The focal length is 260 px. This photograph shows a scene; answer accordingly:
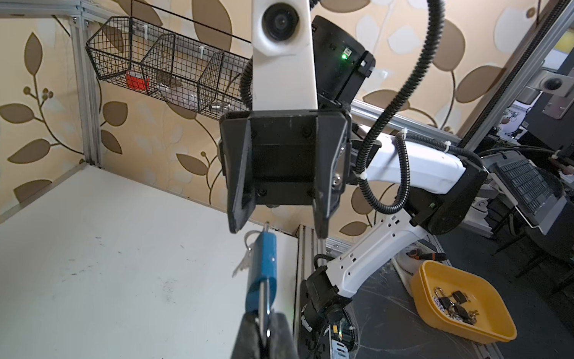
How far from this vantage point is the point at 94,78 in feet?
2.301

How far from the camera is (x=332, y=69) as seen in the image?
244 mm

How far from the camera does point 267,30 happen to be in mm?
159

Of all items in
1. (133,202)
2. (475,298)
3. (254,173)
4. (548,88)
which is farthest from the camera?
(475,298)

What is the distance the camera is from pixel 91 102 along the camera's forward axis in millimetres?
713

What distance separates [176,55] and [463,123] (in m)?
0.742

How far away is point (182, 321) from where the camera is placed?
0.507 meters

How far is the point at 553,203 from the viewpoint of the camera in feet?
2.401

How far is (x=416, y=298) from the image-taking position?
29.39 inches

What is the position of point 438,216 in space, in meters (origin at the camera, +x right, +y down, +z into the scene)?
(0.245, 0.057, 0.438)

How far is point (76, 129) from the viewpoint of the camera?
71.9cm

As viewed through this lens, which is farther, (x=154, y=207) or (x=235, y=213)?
(x=154, y=207)

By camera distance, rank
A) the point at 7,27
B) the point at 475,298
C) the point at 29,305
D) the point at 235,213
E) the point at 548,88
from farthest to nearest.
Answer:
1. the point at 475,298
2. the point at 548,88
3. the point at 7,27
4. the point at 29,305
5. the point at 235,213

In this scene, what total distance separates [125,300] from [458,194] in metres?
0.639

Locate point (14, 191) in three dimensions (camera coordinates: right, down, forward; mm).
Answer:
(-677, 28, 576)

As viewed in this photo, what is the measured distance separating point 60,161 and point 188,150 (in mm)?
364

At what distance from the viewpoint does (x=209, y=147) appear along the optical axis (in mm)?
783

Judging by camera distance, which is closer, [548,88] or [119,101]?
[548,88]

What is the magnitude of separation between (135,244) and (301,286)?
1.435ft

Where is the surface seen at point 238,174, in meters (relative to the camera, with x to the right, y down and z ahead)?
(-0.031, -0.002, 0.157)

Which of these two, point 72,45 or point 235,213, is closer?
point 235,213

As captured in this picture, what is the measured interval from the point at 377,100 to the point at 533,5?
321 millimetres

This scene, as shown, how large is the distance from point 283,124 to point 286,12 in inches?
2.41
